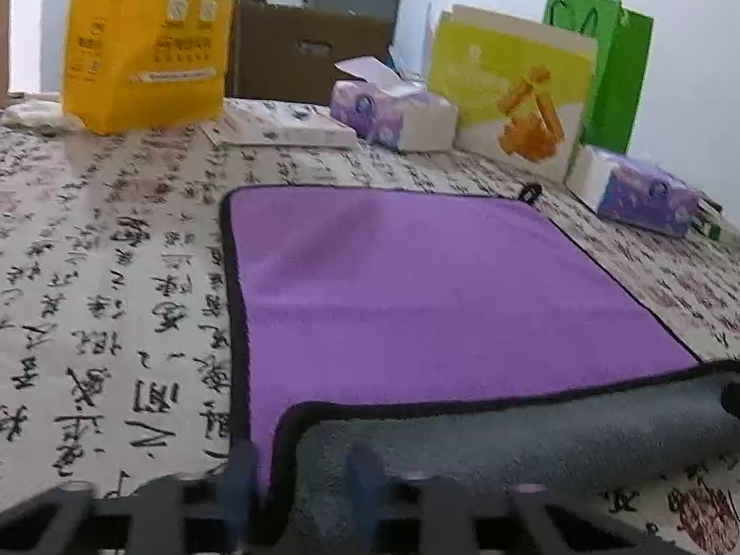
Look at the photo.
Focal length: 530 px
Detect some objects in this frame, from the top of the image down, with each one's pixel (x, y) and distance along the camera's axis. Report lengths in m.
- brown cardboard box: [281, 53]; 1.210 m
- yellow green box: [520, 88]; 0.569 m
- purple tissue box: [410, 118]; 0.558 m
- purple tissue box: [626, 190]; 0.479 m

